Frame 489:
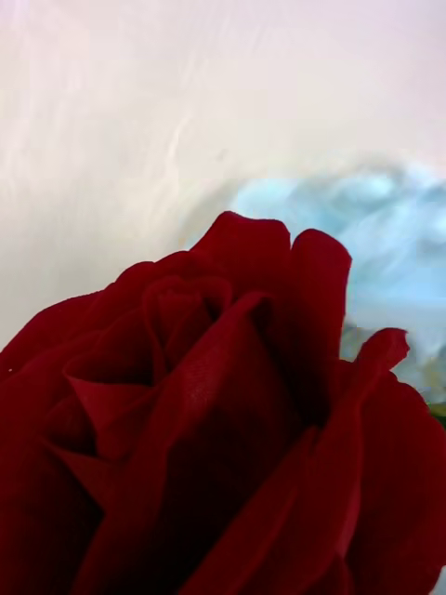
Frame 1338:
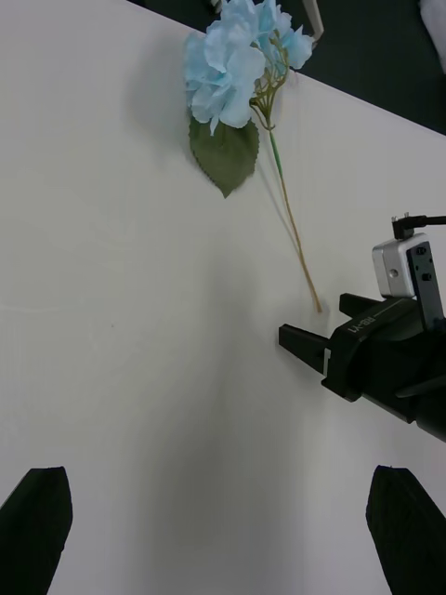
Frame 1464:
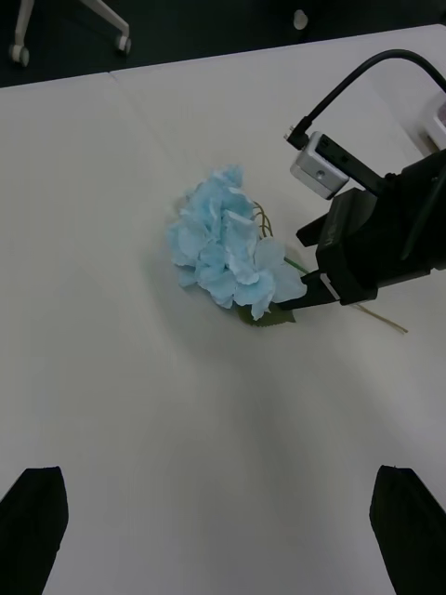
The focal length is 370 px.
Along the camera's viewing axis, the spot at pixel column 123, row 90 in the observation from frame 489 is 133mm out.
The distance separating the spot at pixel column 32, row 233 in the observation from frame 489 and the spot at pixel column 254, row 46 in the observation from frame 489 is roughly 111mm.
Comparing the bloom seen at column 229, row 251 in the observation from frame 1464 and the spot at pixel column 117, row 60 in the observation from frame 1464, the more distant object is the spot at pixel column 117, row 60 in the observation from frame 1464.
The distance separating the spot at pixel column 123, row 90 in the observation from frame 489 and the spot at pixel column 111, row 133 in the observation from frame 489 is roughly 16mm.
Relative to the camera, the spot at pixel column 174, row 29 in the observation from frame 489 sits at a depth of 134mm.
